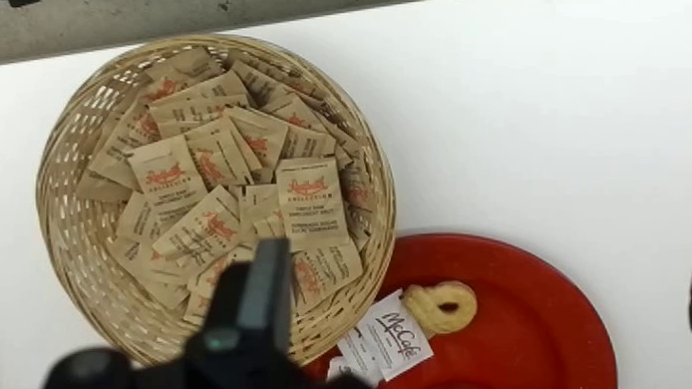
Operator: State how much farther from the camera point (80, 131) is than point (181, 382). Report lengths in metres.
Robot: About 0.400 meters
Operator: How far back from the lens is point (490, 333), in metres?
Robot: About 0.564 meters
Operator: Report the depth value at point (172, 343). Report lengths in metres.
Robot: About 0.546 meters
Operator: Along the viewing direction, how far away is point (563, 346), in metres?
Robot: About 0.557 meters
Operator: I'm checking: point (187, 165) further than 1 meter from the camera?
Robot: No
Operator: What depth would a depth sensor at the camera report for point (417, 61), in metres?
Robot: About 0.518 meters
